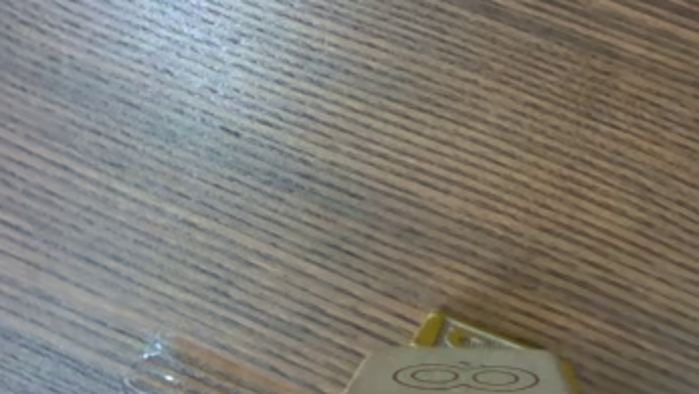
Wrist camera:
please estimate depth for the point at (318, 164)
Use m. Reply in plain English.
Estimated at 0.140 m.

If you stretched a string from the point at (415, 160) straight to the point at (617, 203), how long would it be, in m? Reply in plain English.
Estimated: 0.042 m.

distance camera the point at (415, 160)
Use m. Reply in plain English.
I'd estimate 0.135 m.

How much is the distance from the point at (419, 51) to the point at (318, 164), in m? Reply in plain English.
It's about 0.031 m.

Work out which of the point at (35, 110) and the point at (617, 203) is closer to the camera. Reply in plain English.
The point at (617, 203) is the nearer one.

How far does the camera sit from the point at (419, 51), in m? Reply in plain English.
Estimated at 0.134 m.

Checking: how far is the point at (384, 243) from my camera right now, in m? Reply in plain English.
Its depth is about 0.137 m.

